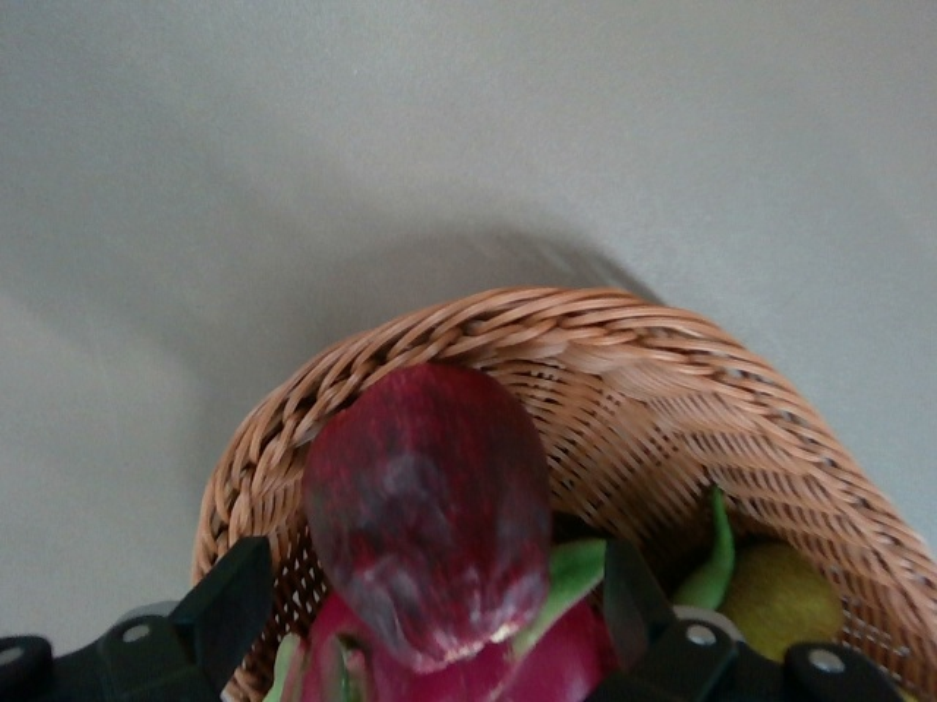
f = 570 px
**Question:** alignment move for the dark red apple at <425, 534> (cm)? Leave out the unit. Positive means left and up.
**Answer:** [0.1, 2.0]

